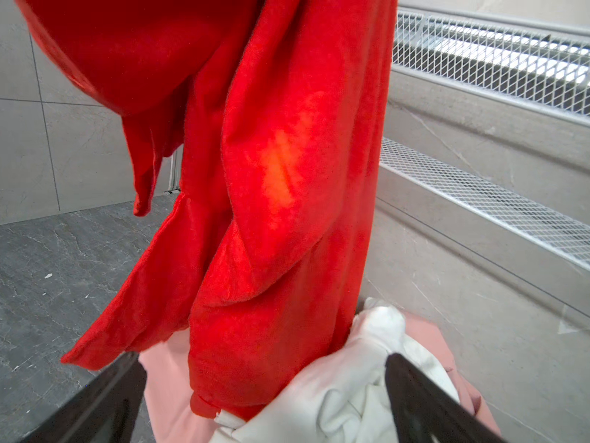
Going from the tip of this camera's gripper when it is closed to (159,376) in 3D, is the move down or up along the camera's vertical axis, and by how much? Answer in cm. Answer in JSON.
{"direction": "down", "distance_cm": 12.8}

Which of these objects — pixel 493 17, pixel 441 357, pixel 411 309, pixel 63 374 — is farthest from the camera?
pixel 411 309

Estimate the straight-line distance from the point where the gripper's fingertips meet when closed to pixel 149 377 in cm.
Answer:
28.2

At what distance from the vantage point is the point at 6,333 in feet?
0.86

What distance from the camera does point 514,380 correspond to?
36.0 centimetres

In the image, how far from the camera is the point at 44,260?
350mm

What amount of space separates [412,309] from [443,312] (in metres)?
0.04

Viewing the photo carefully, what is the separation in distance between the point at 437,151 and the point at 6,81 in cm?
67.0

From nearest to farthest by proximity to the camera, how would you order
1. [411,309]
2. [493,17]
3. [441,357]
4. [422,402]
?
[422,402], [493,17], [441,357], [411,309]

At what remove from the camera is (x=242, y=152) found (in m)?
0.11

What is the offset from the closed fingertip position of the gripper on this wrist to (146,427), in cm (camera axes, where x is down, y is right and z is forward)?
(16.1, -14.9, 15.9)

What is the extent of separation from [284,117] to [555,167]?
0.33 metres

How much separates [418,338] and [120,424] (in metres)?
0.39

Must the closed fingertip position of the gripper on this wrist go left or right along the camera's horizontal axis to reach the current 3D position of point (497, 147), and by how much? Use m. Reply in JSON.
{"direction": "right", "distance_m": 0.243}

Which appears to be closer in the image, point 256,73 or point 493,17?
point 256,73

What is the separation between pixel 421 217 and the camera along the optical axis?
0.38m

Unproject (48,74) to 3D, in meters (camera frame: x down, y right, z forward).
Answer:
(-0.244, -0.435, 0.384)

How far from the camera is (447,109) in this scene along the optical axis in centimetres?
33.2

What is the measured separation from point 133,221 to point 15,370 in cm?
29.7

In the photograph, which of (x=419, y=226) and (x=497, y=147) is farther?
(x=419, y=226)

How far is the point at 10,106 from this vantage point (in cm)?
36.5

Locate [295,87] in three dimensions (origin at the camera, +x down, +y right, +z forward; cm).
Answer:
(-5.4, -0.1, 10.7)

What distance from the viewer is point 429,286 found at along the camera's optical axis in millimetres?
393

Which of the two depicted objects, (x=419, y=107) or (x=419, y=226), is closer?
(x=419, y=107)

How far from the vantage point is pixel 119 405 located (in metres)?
0.07

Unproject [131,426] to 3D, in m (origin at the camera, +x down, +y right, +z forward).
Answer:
(0.064, -0.055, 0.076)

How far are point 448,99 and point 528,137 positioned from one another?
0.09 meters
